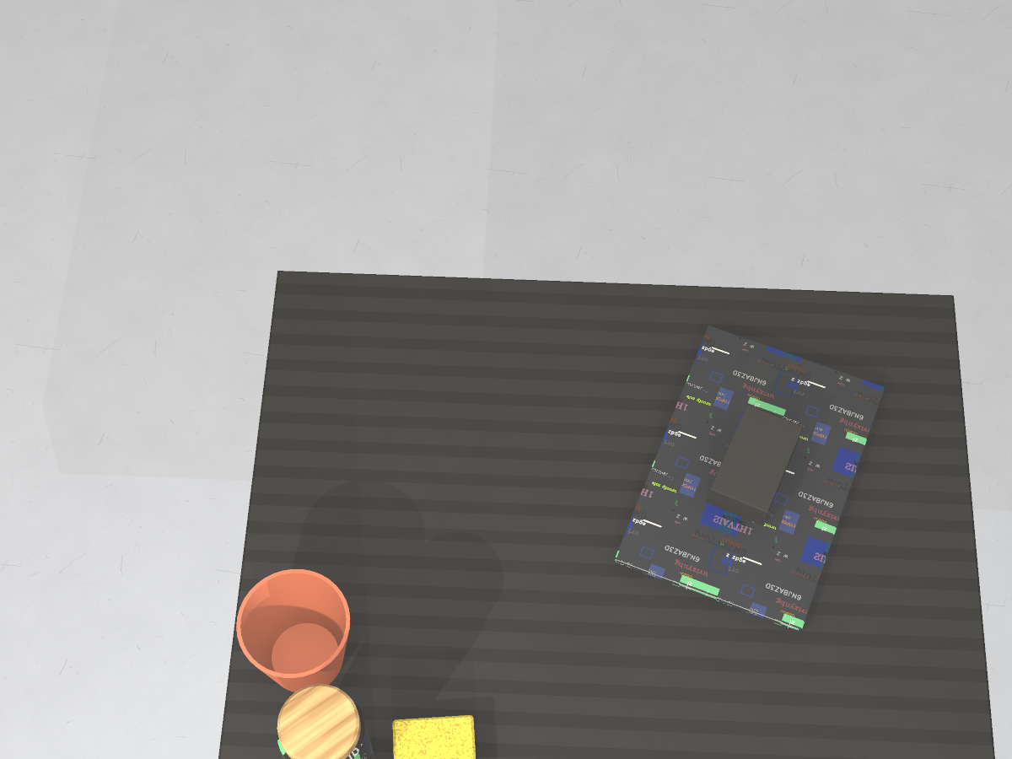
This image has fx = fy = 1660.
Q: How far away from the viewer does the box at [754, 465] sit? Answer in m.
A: 1.33
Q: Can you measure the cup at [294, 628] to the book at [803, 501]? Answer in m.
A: 0.42
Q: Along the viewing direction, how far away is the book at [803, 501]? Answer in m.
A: 1.35
